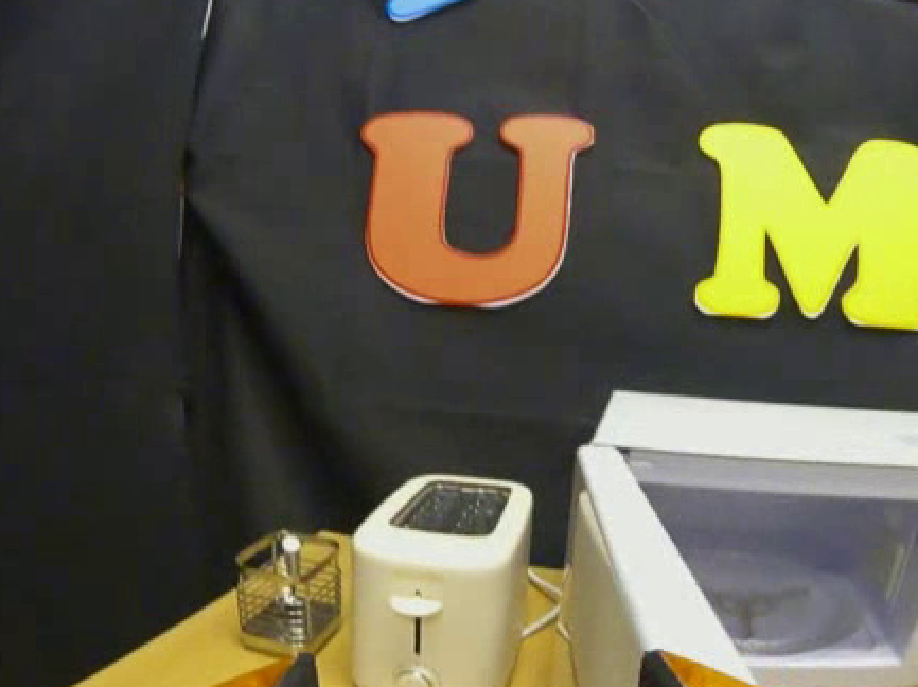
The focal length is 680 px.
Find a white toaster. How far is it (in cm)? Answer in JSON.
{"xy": [439, 545], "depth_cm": 43.6}
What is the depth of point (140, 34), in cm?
65.9
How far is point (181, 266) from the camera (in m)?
0.81
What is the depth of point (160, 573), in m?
0.79
